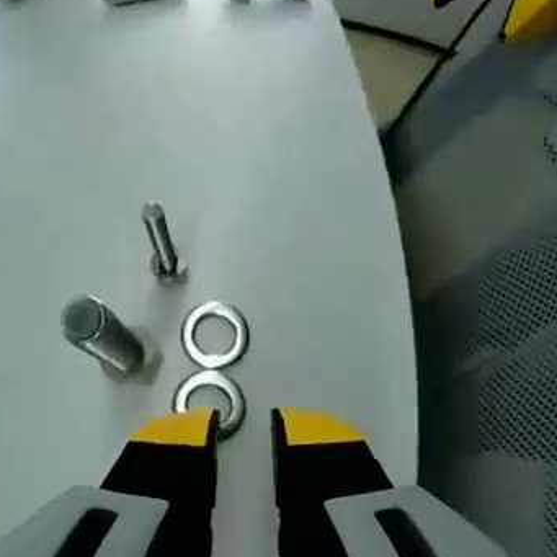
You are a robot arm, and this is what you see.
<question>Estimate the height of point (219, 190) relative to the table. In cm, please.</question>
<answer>0.0</answer>
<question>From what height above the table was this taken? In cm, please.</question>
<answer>17.9</answer>
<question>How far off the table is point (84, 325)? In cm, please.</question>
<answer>6.8</answer>
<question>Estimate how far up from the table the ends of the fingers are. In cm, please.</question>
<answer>4.6</answer>
